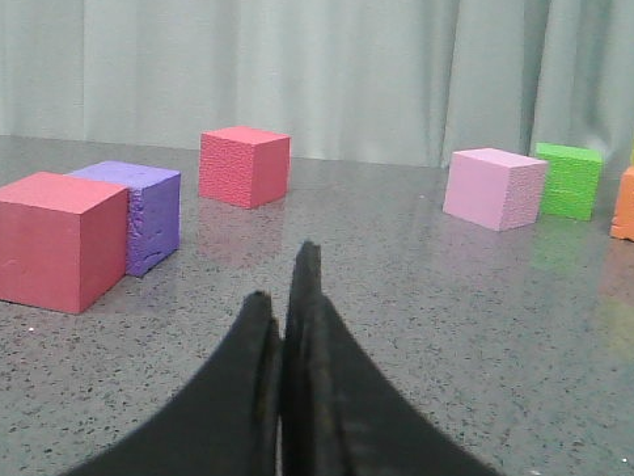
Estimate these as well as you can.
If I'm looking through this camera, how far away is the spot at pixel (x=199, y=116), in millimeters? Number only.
775
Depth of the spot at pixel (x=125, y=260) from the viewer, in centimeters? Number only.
41.3
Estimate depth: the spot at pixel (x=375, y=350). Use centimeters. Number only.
35.8
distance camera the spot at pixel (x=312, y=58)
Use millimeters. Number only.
764
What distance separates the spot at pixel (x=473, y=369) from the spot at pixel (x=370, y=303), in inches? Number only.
3.3
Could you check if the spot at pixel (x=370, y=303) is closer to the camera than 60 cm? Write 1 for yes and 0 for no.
1
